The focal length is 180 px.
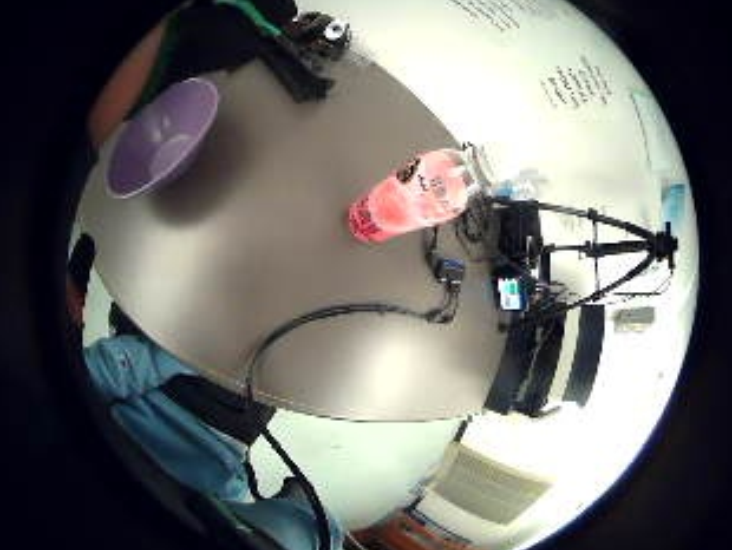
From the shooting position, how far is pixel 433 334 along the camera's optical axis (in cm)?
33.2

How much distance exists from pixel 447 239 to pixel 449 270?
82mm

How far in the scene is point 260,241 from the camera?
7.17 inches

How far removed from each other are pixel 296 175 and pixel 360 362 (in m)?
0.278

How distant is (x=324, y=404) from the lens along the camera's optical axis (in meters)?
0.219

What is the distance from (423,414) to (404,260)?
334 millimetres

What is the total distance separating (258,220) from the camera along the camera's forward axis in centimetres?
18.5

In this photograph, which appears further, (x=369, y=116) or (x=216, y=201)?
(x=369, y=116)

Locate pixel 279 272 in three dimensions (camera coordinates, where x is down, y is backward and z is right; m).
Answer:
(-0.002, -0.194, -0.099)

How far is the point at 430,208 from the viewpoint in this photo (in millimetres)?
129

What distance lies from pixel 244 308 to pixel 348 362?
6.10 inches

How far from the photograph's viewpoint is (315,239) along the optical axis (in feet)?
0.719

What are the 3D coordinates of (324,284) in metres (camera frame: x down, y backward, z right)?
(0.012, -0.227, -0.053)

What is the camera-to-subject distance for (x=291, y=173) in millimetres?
207

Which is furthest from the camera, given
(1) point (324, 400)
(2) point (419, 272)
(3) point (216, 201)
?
(2) point (419, 272)

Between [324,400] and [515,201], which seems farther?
[515,201]

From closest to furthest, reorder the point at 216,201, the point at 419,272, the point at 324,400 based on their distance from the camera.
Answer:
the point at 216,201, the point at 324,400, the point at 419,272

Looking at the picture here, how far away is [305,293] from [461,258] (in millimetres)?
362

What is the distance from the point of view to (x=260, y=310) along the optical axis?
18.1 cm

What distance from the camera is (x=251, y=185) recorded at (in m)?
0.179

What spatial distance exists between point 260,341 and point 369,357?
0.508 ft

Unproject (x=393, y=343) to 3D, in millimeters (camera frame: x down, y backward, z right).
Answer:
(113, -282, 44)

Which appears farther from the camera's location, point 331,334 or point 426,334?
point 426,334
